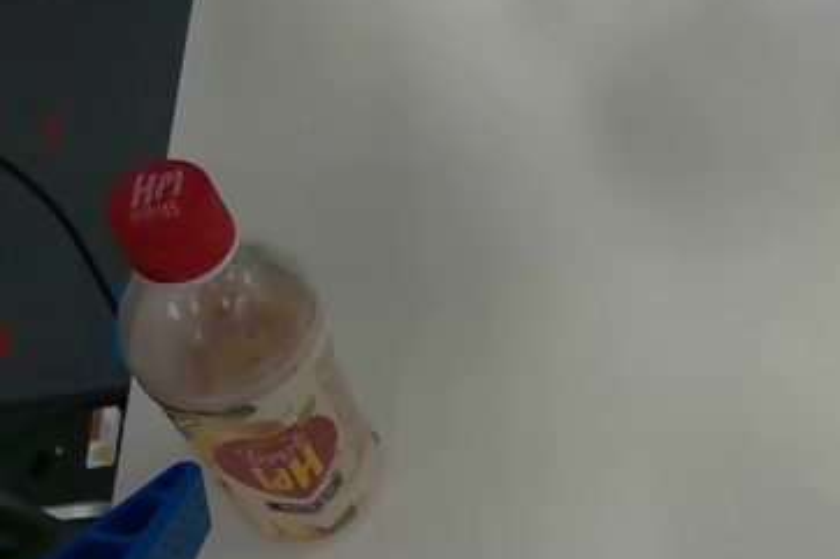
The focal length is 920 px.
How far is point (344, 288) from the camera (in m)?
0.490
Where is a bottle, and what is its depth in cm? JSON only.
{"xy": [242, 369], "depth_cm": 29.1}
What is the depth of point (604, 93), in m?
0.583
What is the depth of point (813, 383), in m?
0.457
